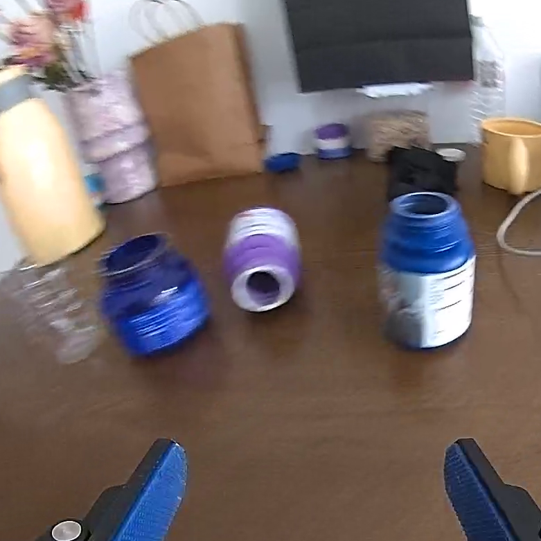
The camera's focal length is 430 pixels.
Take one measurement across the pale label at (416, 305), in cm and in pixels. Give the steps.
Actual span ~ 6.1 cm
Opposite edges: (385, 309), (472, 299)
Span in the image = sqrt((472 - 385)**2 + (309 - 299)**2) = 88 px
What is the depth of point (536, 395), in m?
0.247
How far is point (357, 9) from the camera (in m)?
0.444
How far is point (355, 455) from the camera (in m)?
0.241
